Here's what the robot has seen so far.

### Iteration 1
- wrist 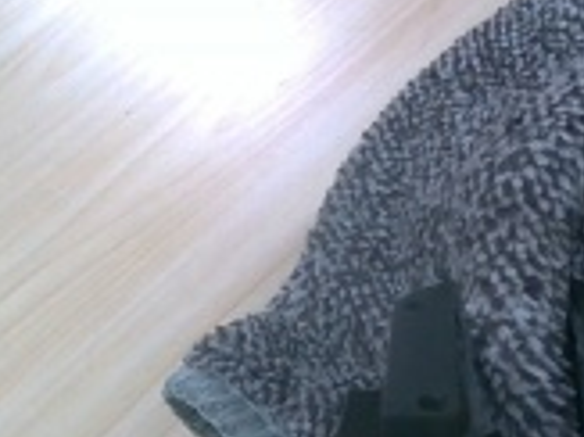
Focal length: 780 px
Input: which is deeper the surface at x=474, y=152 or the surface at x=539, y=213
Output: The surface at x=474, y=152, it's more distant.
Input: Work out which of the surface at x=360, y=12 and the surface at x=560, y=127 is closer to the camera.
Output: the surface at x=560, y=127
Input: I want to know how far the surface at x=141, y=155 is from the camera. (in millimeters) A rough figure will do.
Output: The camera is 236 mm from the surface at x=141, y=155.

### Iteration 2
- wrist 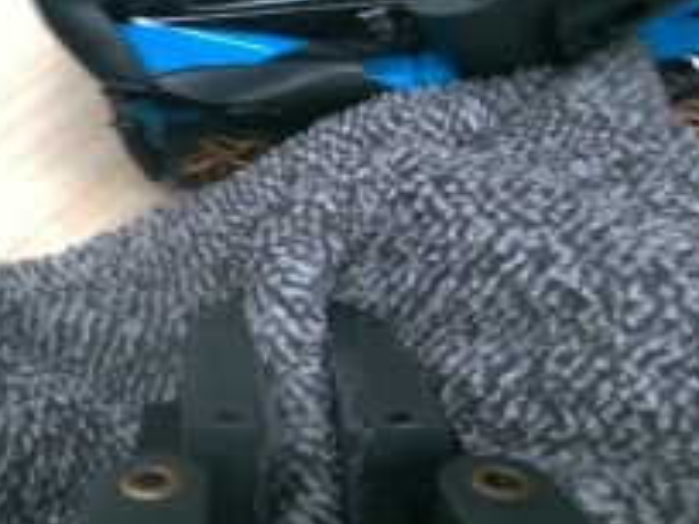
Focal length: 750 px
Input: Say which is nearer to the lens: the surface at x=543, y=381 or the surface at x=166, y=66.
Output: It's the surface at x=543, y=381.
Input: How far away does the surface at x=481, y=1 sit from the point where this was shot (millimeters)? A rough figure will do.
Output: Roughly 118 mm from the viewpoint.

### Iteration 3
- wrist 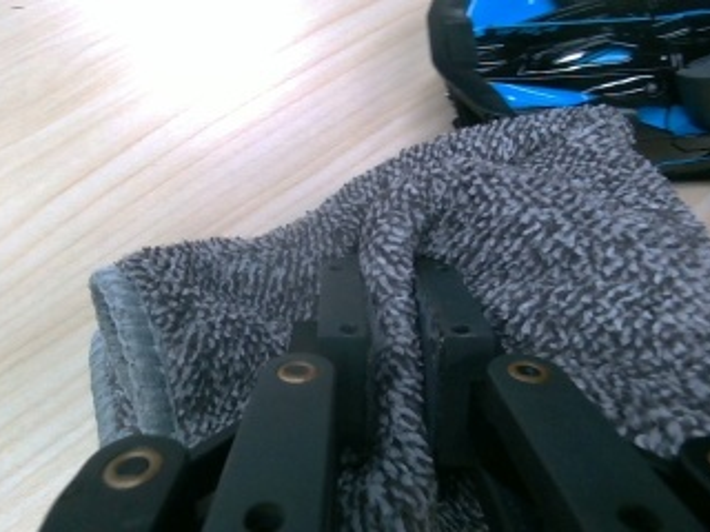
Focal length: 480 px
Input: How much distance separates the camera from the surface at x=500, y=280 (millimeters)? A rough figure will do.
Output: The camera is 92 mm from the surface at x=500, y=280.
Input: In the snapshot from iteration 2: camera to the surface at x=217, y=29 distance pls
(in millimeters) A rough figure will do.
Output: Approximately 131 mm.

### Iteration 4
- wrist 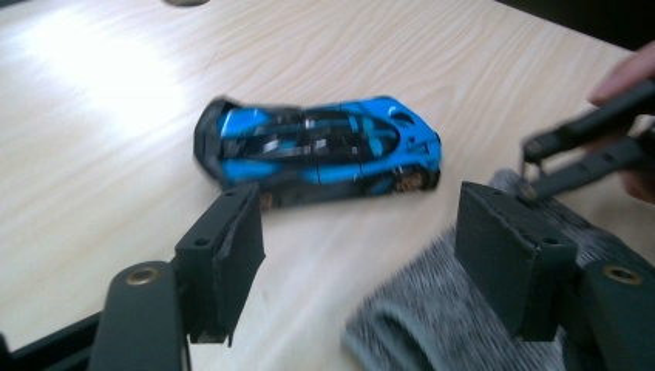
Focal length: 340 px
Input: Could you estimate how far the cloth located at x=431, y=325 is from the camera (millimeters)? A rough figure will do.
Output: 159 mm, roughly.

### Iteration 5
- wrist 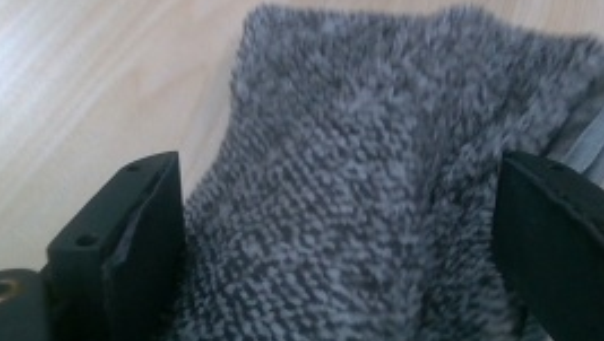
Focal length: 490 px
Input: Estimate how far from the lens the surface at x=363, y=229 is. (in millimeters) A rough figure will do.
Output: It's 85 mm away.
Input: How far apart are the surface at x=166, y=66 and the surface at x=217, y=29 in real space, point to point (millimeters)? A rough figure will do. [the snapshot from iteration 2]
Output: Looks like 14 mm.

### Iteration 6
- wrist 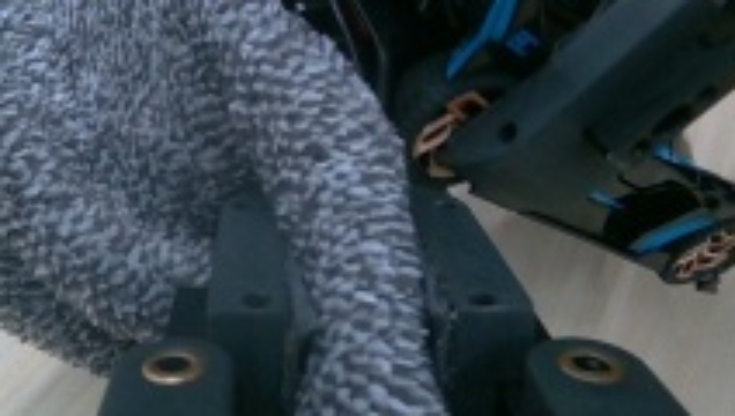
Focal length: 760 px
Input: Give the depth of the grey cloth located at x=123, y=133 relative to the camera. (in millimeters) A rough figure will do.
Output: Depth: 99 mm.
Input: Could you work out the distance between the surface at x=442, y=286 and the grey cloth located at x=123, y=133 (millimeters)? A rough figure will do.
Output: I'd say 48 mm.
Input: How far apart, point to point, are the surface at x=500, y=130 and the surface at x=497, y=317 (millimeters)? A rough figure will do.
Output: Just about 42 mm.
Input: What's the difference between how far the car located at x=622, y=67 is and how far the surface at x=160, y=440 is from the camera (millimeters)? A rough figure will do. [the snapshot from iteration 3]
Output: 75 mm.
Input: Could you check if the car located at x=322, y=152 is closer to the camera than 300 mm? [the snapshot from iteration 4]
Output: yep
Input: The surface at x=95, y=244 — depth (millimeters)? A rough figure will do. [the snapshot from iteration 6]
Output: It's 93 mm away.
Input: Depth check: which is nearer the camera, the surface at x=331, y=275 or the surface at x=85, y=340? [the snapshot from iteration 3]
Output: The surface at x=331, y=275 is in front.
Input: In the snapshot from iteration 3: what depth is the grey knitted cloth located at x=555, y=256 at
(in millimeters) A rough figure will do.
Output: The grey knitted cloth located at x=555, y=256 sits about 89 mm away.
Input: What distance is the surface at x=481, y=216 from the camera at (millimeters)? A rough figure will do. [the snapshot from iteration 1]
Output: The depth is 101 mm.
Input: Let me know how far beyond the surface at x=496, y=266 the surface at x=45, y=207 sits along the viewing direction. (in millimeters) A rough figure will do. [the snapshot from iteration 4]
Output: Roughly 111 mm farther from the camera.
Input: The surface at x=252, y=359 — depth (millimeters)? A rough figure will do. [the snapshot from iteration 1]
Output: Roughly 108 mm.
